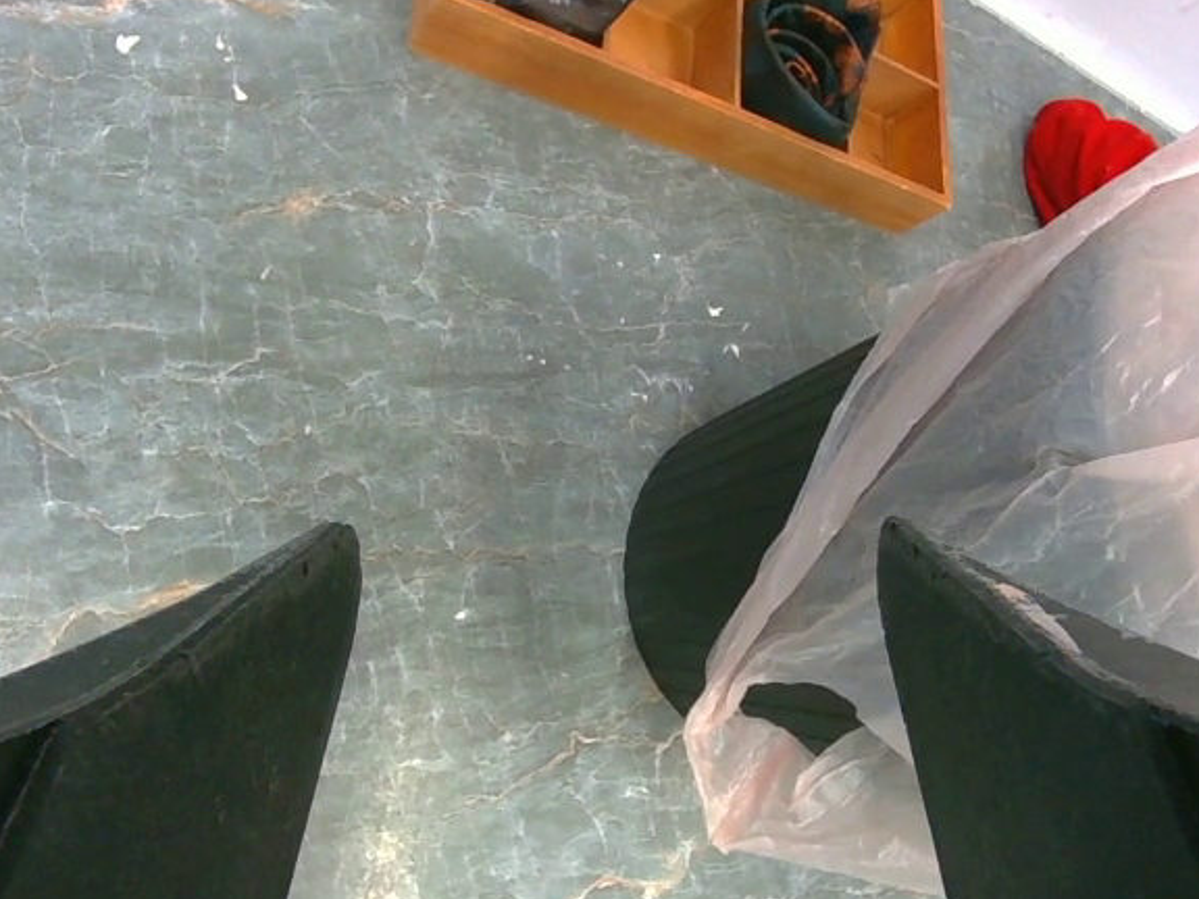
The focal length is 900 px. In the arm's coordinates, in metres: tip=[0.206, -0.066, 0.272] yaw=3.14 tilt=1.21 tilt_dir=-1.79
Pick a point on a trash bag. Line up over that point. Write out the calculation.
Trash bag: pixel (1148, 417)
Spot straight below the gripper: (303, 626)
Error right in the image ≈ 0.124 m
Error up in the image ≈ 0.033 m
Image right, in the arm's axes = (cos(yaw), sin(yaw)) = (cos(3.14), sin(3.14)) = (-1.000, 0.002)
Image up, in the arm's axes = (-sin(yaw), cos(yaw)) = (-0.002, -1.000)
Move = error right × image right + error up × image up = 0.124 × (-1.000, 0.002) + 0.033 × (-0.002, -1.000) = (-0.124, -0.033) m
New position = tip + move = (0.206, -0.066) + (-0.124, -0.033) = (0.082, -0.099) m
Distance to move = √((-0.124)² + (-0.033)²) = 0.128 m
Lined up before the move (within 0.02 m)? 0.128 ≥ 0.02, so no
